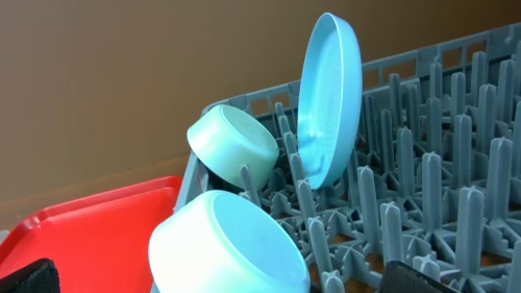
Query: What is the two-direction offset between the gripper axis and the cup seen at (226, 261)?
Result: 0.4 centimeters right, 6.9 centimeters down
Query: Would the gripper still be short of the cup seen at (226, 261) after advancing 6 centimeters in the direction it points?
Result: yes
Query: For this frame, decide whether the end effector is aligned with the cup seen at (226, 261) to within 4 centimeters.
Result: no
